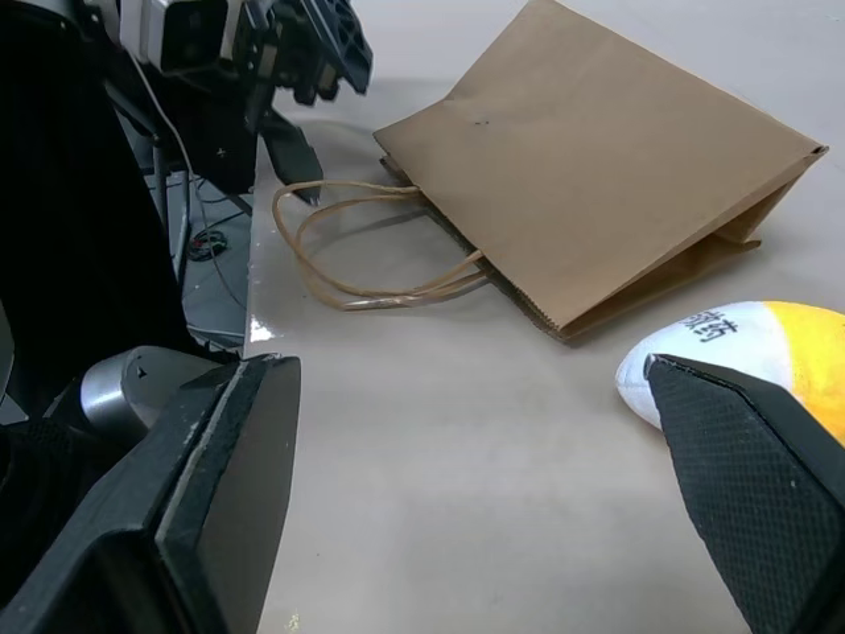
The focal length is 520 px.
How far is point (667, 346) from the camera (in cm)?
19.9
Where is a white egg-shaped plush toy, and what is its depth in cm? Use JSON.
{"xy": [787, 344], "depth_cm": 17.5}
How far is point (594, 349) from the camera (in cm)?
24.0
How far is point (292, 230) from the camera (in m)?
0.310
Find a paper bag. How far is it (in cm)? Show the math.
Location: (602, 175)
Endpoints: (487, 259), (693, 77)
Apparent size = √((693 − 487)² + (259 − 77)²) = 275 px
Physical size ≈ 14.4 cm
Depth = focal length × physical size / apparent size = 520 × 14.4 / 275 = 27.2 cm
